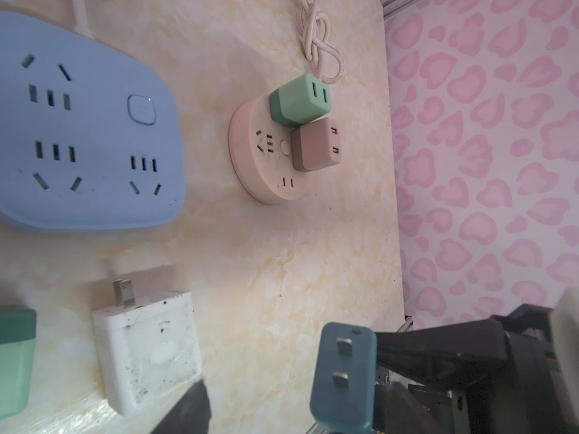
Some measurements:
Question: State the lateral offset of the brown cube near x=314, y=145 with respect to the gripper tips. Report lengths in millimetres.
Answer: 22 mm to the right.

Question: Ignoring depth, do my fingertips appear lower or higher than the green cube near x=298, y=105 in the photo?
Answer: Lower.

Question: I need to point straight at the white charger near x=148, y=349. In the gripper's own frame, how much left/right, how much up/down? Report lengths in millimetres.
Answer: 87 mm to the left, then 40 mm down.

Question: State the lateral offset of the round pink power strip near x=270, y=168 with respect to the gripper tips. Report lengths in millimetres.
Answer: 20 mm to the left.

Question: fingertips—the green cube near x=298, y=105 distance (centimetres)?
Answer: ~22.7 cm.

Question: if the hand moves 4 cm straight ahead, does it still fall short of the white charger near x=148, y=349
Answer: Yep.

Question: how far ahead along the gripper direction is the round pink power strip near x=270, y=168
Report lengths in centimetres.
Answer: ~20.2 cm.

